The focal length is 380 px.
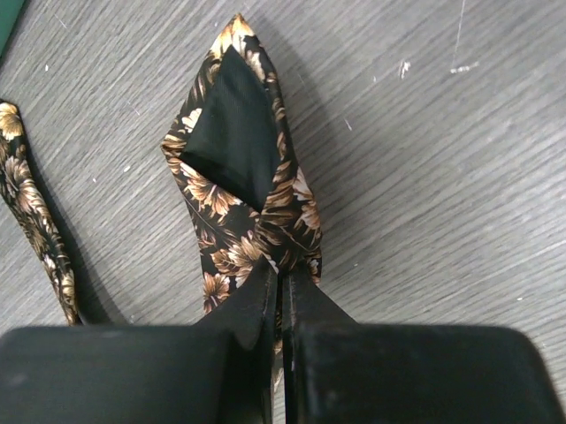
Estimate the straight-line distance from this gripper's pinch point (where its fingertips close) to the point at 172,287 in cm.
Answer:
6.1

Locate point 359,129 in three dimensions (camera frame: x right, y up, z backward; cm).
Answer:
(2.7, 2.9, -13.6)

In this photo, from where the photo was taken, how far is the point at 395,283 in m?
0.141

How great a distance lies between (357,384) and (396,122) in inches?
4.51

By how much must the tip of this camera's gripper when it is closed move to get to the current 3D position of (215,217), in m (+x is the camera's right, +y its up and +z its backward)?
(-0.025, 0.018, -0.001)

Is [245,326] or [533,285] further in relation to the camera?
[533,285]

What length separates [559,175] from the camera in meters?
0.116

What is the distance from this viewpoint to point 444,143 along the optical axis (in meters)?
0.127

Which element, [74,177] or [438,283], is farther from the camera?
[74,177]

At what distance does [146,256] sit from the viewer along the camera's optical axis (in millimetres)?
183

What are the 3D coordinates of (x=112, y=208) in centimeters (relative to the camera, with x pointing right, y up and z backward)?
(-8.2, 0.2, -18.4)

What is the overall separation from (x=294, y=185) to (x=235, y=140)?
0.035 m

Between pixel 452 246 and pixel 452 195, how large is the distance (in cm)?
1.8

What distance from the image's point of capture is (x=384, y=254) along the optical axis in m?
0.141

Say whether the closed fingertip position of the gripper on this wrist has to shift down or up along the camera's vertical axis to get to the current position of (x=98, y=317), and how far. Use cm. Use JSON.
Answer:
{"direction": "down", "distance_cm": 3.6}

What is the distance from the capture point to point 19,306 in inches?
8.86

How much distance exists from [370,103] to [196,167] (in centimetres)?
6.9

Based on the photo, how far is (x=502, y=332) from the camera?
0.034m

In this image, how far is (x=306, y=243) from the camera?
5.01 inches

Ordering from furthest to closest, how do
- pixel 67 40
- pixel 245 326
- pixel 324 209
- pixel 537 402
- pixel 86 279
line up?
1. pixel 86 279
2. pixel 67 40
3. pixel 324 209
4. pixel 245 326
5. pixel 537 402

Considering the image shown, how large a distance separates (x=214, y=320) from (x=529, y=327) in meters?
0.109

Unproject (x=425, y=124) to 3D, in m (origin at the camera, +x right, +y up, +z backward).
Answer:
(0.048, 0.029, -0.128)

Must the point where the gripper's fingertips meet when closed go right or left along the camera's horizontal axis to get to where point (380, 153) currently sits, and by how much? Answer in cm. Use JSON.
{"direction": "right", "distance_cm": 3.6}

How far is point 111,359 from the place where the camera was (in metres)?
0.032

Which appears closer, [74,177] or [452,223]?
[452,223]

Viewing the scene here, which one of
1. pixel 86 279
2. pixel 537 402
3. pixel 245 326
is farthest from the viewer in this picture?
pixel 86 279
